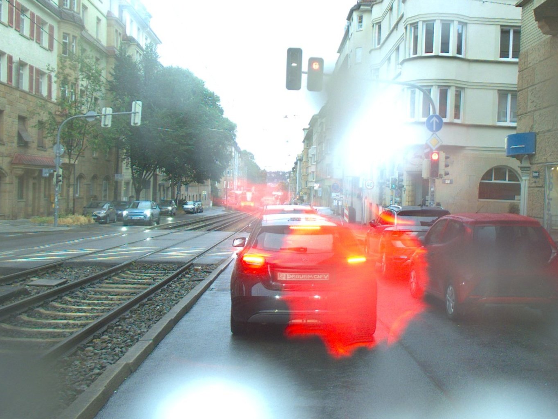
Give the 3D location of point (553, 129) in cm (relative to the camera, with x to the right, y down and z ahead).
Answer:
(707, -195, 1676)

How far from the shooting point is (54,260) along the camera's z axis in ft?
53.8

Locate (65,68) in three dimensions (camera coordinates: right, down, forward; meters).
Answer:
(-12.83, -8.02, 40.03)

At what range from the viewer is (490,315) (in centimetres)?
910

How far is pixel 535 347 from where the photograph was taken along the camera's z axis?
8817 millimetres

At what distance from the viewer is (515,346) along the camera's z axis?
8.82 m

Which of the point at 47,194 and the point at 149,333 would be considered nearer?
the point at 149,333

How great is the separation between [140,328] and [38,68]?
39.4 meters

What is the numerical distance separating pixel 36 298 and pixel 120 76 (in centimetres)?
4818

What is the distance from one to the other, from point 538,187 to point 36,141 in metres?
34.9

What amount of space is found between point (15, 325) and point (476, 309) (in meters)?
6.27

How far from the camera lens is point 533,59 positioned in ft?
59.9

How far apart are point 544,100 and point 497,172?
22.4 metres

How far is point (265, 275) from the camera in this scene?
7.59 metres

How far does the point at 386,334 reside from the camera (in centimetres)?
750

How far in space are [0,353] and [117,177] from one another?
58.2 meters

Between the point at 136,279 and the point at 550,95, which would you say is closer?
the point at 136,279

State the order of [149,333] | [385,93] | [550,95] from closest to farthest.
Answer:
1. [149,333]
2. [550,95]
3. [385,93]

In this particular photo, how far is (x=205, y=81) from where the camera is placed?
79.5 m

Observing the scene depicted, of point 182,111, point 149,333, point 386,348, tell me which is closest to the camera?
point 386,348

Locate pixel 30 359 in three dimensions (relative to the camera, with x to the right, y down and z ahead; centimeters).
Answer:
(-262, 151, 708)

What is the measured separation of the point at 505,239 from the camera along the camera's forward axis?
30.2 ft

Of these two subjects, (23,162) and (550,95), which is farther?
(23,162)
